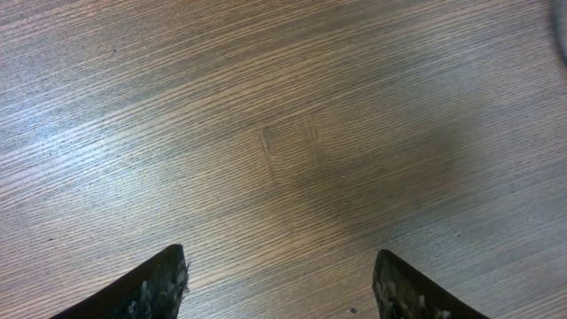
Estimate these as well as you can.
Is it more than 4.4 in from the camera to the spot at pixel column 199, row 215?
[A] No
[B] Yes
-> [B] Yes
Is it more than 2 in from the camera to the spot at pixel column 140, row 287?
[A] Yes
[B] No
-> [A] Yes
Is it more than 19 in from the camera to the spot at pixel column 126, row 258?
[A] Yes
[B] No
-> [B] No
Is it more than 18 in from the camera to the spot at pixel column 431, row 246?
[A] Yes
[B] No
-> [B] No
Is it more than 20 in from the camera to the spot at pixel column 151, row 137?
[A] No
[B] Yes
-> [A] No
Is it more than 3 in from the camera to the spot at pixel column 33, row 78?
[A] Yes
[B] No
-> [A] Yes
